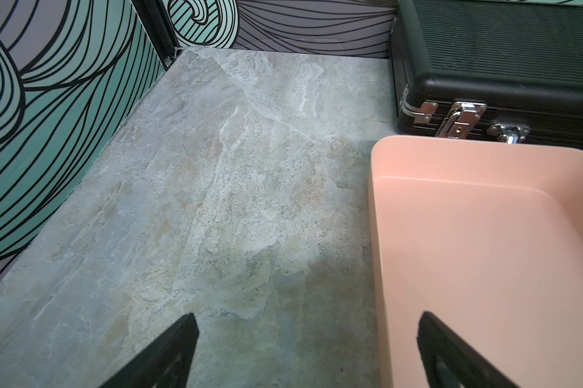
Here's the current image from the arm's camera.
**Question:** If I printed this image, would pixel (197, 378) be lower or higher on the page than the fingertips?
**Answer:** lower

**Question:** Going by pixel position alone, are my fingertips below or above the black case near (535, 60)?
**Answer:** below

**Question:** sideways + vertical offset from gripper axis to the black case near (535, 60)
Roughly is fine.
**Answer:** right: 22 centimetres / up: 10 centimetres

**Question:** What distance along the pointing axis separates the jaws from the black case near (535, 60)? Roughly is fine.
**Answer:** about 18 centimetres

